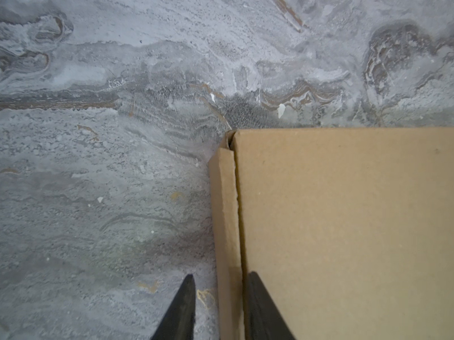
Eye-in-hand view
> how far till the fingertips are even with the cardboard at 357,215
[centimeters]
around 4.2 centimeters
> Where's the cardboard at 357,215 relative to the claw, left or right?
right
